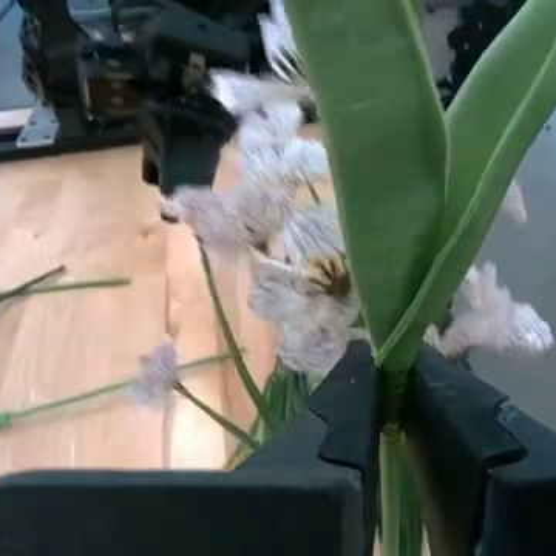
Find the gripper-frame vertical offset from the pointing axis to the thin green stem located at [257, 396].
17.8 cm down
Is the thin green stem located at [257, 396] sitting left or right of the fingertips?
left
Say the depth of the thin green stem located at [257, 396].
42.2 cm
